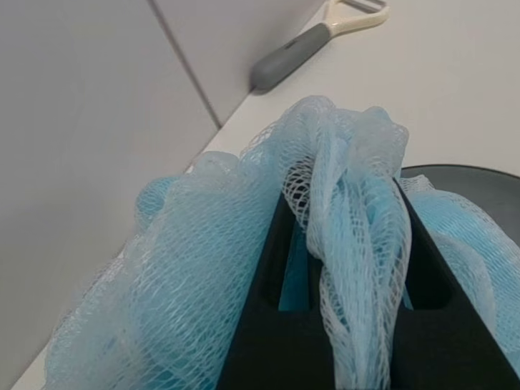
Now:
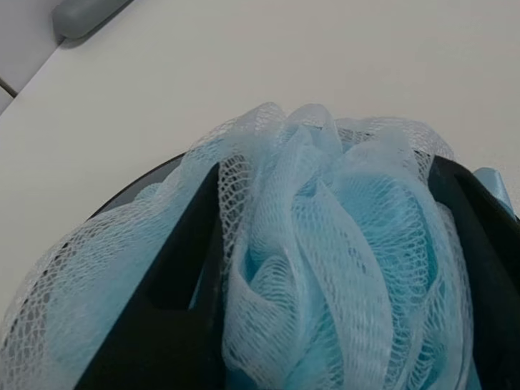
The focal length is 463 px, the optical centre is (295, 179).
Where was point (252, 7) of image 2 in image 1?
[401, 73]
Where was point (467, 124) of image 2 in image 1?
out of view
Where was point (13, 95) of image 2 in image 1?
[219, 127]
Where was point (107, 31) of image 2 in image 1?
[286, 83]
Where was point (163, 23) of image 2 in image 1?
[330, 80]
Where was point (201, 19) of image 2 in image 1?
[361, 80]
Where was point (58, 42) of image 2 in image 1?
[250, 90]
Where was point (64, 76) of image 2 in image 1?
[256, 115]
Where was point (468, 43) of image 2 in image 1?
out of view
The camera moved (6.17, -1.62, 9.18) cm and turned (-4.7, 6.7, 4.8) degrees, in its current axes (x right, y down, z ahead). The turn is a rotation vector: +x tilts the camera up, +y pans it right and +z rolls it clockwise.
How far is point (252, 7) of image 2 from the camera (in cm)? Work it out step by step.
Same point in image 1: (401, 73)
Lens distortion: small
Corrected for the turn = (401, 73) rotated by (4.7, -6.7, -4.8) degrees = (336, 28)
Parallax in x = 336 - 252 = 84 px
Pixels from centre = 336 - 295 = 41 px
Depth = (focal length × move right - pixels from centre × move ahead) / parallax = (463 × 6.17 - 41 × 9.18) / 84 = (2856.71 - 376.38) / 84 = 2480.33 / 84 = 29.5 cm
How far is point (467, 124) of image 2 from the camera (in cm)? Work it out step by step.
Same point in image 1: out of view, so can't triangulate
Depth ≈ 22.6 cm
